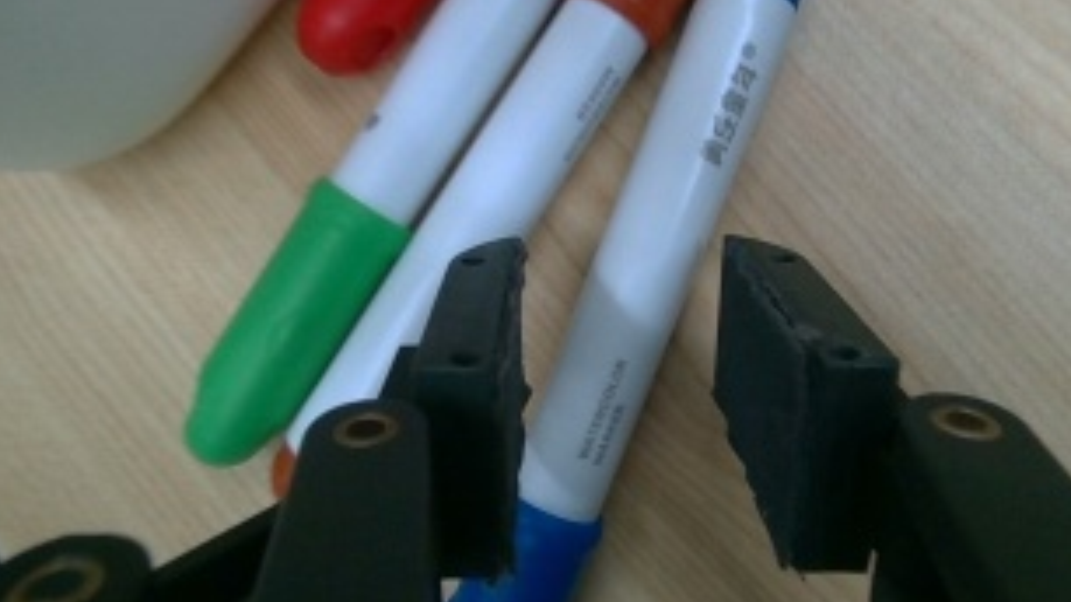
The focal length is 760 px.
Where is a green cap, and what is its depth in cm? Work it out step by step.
Position in the image: (341, 246)
Opposite edges: (204, 461), (365, 206)
Size in the image = sqrt((365 - 204)**2 + (461 - 206)**2) = 302 px
True size ~ 4.6 cm
Depth = focal length * true size / size in the image = 760 * 4.6 / 302 = 11.6 cm
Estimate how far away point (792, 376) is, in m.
0.072
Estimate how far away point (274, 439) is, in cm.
12.7
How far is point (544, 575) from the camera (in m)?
0.107
